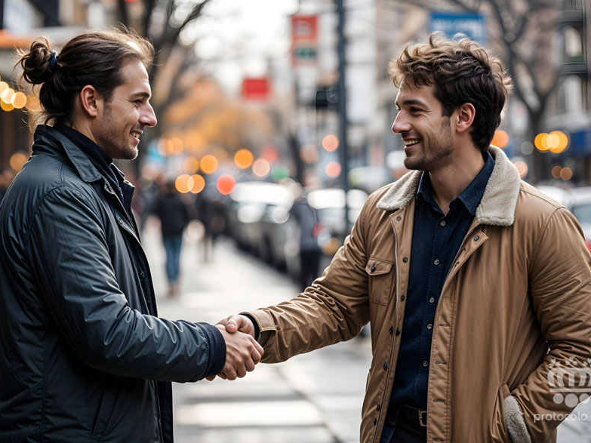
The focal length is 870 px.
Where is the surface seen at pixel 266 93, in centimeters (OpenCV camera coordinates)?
(-114, -508, 3426)

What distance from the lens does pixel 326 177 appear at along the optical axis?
1656 inches

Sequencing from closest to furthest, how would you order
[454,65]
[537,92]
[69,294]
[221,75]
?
[69,294] < [454,65] < [537,92] < [221,75]

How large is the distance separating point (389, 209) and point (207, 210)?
780 inches

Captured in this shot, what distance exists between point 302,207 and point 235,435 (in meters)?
7.59

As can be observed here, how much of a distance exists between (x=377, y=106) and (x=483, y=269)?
6776 centimetres

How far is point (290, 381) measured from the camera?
26.9 ft

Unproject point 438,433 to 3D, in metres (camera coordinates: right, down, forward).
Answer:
(0.45, 0.67, 2.76)

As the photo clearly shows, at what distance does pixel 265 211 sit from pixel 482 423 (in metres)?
19.3

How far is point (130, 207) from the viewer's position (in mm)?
2934

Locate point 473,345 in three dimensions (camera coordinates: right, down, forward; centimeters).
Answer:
(57, 40, 278)

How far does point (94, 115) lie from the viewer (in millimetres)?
2782

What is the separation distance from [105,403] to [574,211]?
11.1 meters

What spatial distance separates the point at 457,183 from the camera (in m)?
3.04

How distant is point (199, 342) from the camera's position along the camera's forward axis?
2700mm

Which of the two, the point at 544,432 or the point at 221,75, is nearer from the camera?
the point at 544,432

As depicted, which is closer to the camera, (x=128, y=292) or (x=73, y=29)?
(x=128, y=292)

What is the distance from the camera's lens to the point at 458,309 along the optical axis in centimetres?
281

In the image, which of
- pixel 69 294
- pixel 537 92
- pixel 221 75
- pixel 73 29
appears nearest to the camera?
pixel 69 294

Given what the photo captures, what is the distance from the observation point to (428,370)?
2.86 metres

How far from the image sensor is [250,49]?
3053 cm

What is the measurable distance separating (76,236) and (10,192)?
278 millimetres

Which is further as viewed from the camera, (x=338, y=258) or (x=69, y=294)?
(x=338, y=258)
